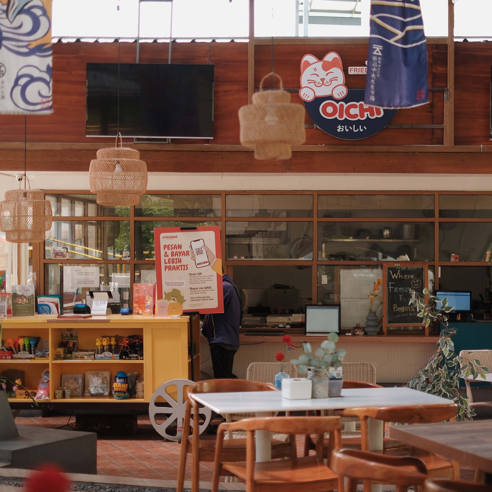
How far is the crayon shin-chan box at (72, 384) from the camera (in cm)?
1007.0
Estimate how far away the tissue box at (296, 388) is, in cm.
554.3
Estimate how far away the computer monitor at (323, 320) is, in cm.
1110.0
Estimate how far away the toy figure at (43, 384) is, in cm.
995.0
